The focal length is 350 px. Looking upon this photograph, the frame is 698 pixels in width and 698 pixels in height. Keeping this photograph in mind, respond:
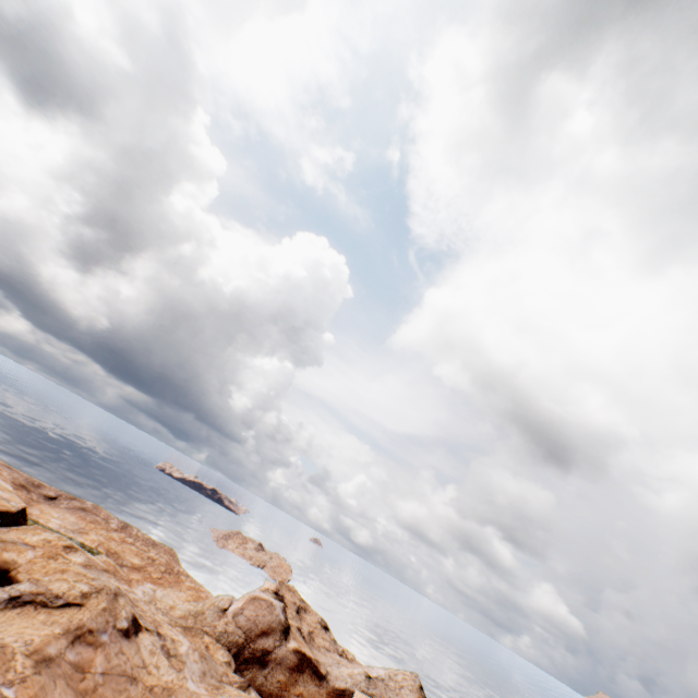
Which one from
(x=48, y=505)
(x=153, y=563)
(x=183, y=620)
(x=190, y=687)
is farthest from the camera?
(x=153, y=563)

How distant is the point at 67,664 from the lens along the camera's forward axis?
639 inches

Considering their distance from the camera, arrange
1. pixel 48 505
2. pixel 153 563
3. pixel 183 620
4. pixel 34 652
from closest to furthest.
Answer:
pixel 34 652
pixel 183 620
pixel 48 505
pixel 153 563

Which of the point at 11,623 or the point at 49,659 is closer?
the point at 49,659

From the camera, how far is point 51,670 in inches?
575

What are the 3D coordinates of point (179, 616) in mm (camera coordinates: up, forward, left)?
(-26396, 34406, 16719)

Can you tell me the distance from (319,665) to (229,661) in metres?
8.64

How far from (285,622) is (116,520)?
80.5ft

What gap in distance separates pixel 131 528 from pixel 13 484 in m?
14.9

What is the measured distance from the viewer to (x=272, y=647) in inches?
1362

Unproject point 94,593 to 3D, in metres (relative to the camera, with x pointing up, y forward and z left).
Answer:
(-14.90, 21.23, 15.49)

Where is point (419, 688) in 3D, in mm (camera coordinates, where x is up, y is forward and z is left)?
(-37660, 38688, -7798)

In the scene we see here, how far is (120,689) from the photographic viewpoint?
18.2 meters

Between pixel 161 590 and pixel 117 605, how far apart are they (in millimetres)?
18960

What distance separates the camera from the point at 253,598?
38000 millimetres

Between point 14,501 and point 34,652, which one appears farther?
point 14,501

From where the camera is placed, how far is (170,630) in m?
27.4

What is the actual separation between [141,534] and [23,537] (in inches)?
1038

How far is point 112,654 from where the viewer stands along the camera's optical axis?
759 inches

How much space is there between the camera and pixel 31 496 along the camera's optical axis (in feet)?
118

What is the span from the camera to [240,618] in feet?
119

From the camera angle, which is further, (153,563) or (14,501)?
(153,563)

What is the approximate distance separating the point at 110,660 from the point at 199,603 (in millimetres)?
22828
